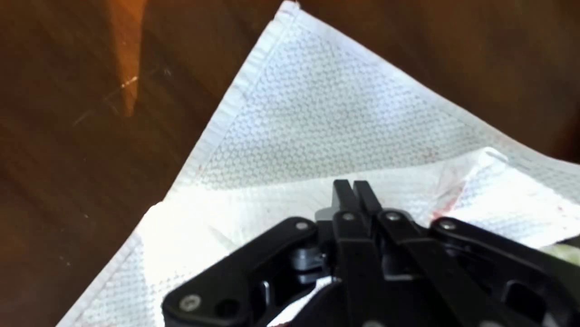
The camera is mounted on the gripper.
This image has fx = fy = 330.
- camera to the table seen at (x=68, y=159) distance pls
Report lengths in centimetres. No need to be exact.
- Looks like 20 cm.
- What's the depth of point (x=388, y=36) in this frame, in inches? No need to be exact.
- Roughly 9 in.
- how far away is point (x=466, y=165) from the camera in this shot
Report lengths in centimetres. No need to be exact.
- Approximately 23 cm.
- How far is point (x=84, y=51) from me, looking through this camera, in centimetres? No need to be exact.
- Somewhere near 20 cm.
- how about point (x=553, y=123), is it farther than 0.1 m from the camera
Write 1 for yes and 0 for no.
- 1
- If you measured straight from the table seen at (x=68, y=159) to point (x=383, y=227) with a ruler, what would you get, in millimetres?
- That's roughly 189 mm.
